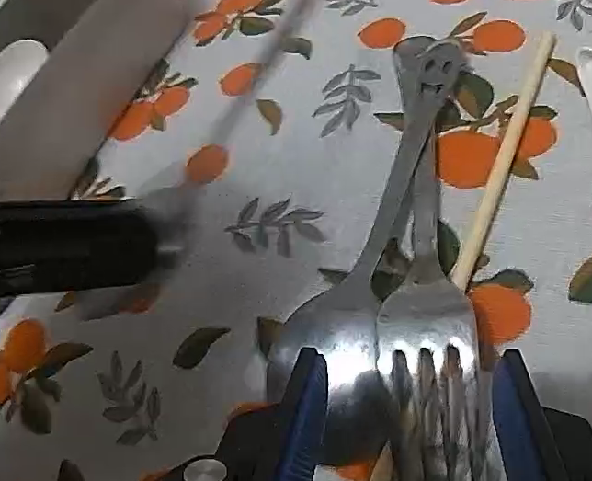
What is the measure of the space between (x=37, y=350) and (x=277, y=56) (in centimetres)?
16.7

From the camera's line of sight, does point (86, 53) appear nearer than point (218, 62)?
Yes

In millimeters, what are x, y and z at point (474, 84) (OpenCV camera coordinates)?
(67, -60, 203)

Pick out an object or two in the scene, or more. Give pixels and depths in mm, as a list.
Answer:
- wooden chopstick (499, 168): 176 mm
- metal fork (427, 305): 147 mm

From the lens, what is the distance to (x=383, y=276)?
0.576 feet

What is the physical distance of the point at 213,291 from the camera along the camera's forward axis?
0.20m

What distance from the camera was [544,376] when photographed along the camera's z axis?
14.1 cm

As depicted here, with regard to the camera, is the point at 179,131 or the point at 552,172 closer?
the point at 552,172

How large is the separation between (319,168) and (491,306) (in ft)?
0.27

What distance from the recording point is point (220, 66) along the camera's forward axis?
26.5 centimetres

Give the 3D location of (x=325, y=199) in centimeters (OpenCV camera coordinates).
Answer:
(1.0, -1.5, 20.0)

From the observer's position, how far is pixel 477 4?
22.6cm

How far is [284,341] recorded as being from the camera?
0.16 m

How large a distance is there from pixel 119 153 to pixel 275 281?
0.12 metres

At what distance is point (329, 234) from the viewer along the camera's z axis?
0.627 feet

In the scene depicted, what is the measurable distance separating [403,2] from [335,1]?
36 mm

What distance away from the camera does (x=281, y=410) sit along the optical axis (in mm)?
100

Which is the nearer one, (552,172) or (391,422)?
(391,422)
